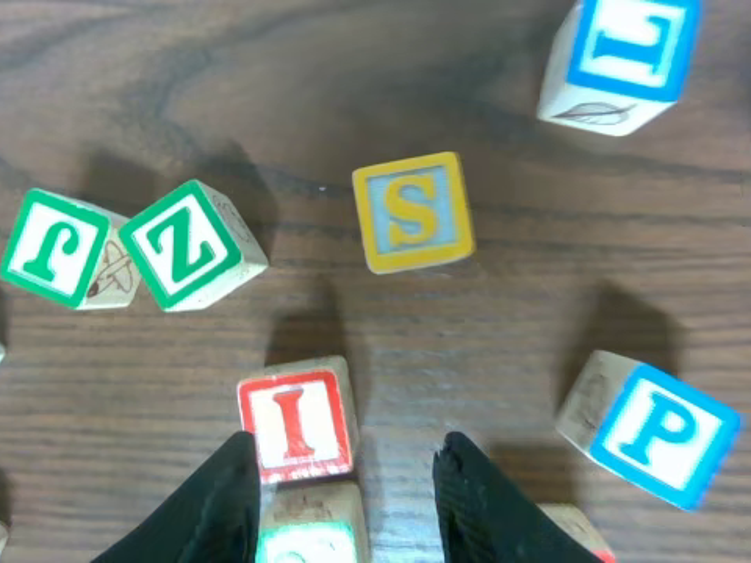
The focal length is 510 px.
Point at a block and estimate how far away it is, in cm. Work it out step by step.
Location: (640, 421)
Opposite edges: (619, 476), (673, 377)
Apparent size = √((673 − 619)² + (476 − 377)²) = 113 px
Actual size ≈ 3.0 cm
Depth = focal length × actual size ÷ apparent size = 510 × 3.0 ÷ 113 = 13.5 cm
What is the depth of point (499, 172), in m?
0.171
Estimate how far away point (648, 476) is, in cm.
13.5
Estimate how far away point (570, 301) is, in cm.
16.8
